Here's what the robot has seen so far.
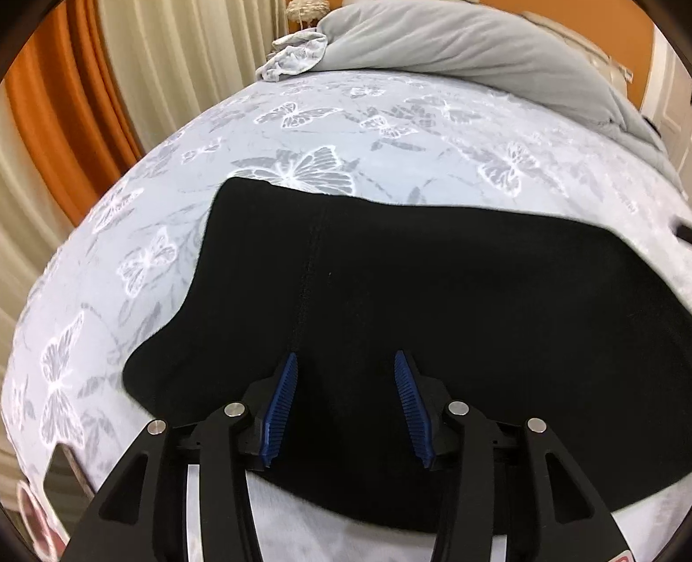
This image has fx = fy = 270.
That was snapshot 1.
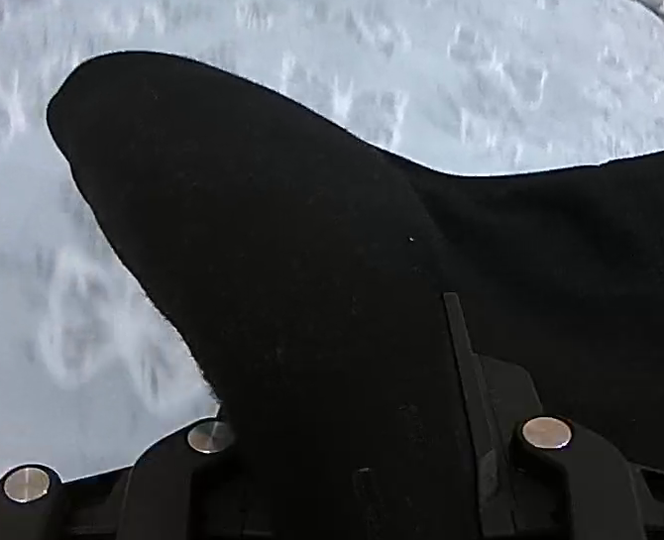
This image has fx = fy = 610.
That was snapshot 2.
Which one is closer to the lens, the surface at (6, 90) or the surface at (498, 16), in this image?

The surface at (6, 90) is closer to the camera.

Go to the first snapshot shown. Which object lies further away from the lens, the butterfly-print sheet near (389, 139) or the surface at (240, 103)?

The surface at (240, 103) is more distant.

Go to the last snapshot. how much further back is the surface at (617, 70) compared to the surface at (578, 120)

By about 5.9 inches.

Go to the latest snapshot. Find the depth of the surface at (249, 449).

It's roughly 3.4 inches from the lens.

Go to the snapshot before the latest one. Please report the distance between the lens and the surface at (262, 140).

That's 11.7 inches.

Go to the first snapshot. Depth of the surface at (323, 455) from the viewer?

It's roughly 4.0 inches from the lens.

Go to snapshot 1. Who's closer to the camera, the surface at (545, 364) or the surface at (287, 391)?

The surface at (287, 391) sits closer.

